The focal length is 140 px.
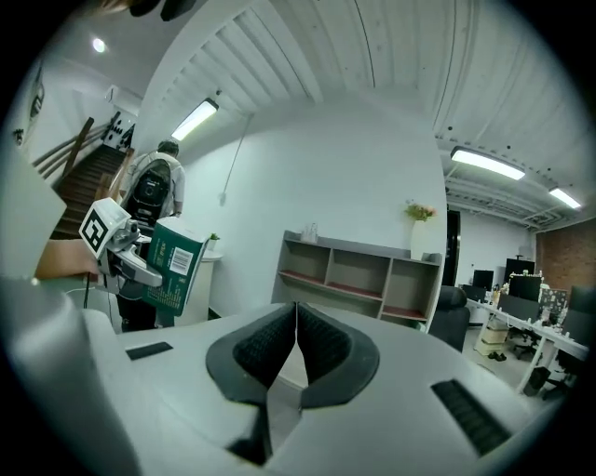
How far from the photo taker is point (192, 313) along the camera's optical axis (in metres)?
0.892

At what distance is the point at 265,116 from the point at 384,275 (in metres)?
2.167

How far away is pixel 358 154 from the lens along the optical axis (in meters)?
0.919

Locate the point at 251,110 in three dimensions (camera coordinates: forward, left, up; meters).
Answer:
(1.581, 0.663, 1.812)

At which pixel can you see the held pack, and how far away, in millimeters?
(172,265), 182 millimeters

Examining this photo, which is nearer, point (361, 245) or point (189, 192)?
point (361, 245)

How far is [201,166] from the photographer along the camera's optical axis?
81.32 inches

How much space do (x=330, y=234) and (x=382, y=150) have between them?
738mm

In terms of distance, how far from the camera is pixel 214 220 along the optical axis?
5.129ft

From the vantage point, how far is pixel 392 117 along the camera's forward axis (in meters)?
0.819

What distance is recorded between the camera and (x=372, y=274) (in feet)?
2.542

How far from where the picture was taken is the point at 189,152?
8.666 feet

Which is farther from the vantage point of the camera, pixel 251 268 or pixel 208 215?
pixel 208 215

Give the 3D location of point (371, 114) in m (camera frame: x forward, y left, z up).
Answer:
(0.901, -0.626, 1.032)

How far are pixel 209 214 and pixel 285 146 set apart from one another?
124.3 centimetres

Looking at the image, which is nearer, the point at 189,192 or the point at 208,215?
the point at 208,215

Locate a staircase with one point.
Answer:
(88,177)

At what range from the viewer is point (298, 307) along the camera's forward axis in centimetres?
10.3

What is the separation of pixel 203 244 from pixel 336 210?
2.826ft
